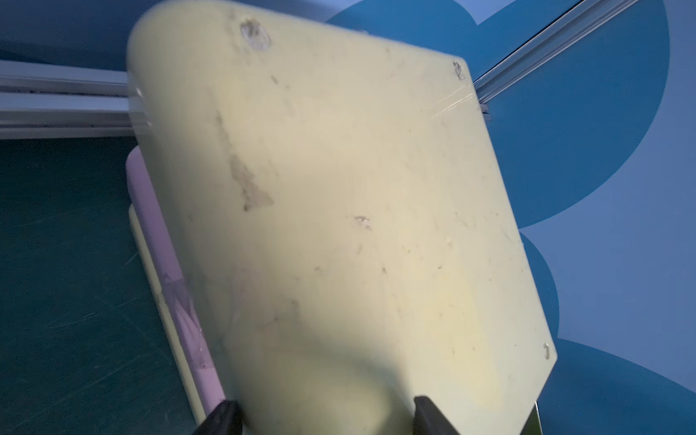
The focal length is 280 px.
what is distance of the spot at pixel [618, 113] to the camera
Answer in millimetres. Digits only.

467

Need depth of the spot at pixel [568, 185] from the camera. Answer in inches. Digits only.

20.9

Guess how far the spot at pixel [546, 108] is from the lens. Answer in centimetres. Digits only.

52.7

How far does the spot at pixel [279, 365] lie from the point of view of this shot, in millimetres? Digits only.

76

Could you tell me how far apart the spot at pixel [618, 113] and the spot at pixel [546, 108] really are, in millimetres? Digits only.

95

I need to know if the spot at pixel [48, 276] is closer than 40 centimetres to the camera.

yes

